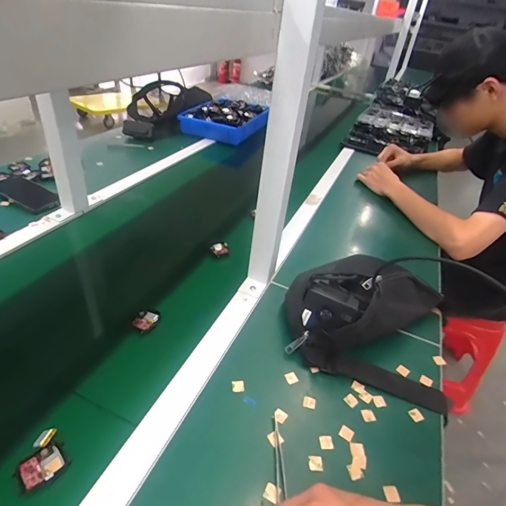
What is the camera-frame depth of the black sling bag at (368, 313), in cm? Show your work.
Edge pixels: (290, 333), (447, 398)
True size across the view ≈ 26.3 cm
Size in the image = sqrt((447 - 290)^2 + (398 - 333)^2) = 170 px
Focal length ≈ 350 px
Distance = focal length * true size / size in the image = 350 * 26.3 / 170 = 54.1 cm
